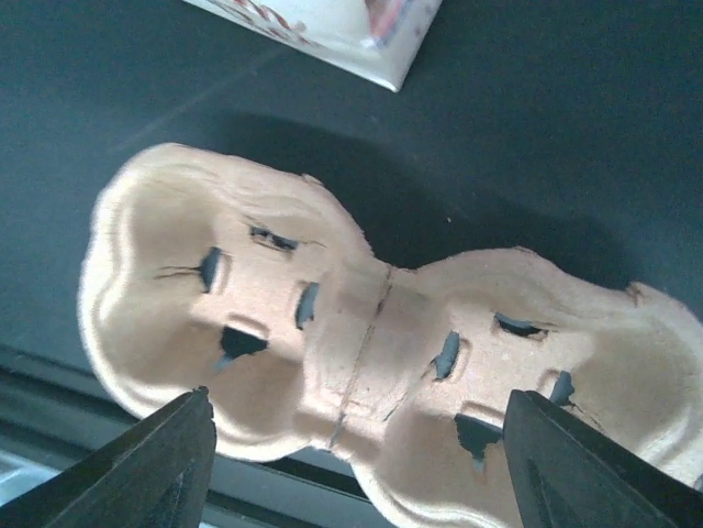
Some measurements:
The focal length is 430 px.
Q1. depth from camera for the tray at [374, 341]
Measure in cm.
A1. 14.2

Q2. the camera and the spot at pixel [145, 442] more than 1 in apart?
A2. yep

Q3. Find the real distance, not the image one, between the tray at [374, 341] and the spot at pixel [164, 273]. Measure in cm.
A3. 9.2

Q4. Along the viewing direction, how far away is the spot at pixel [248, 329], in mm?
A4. 193

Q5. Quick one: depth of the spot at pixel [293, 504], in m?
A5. 0.204

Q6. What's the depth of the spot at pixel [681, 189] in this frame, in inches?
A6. 6.2

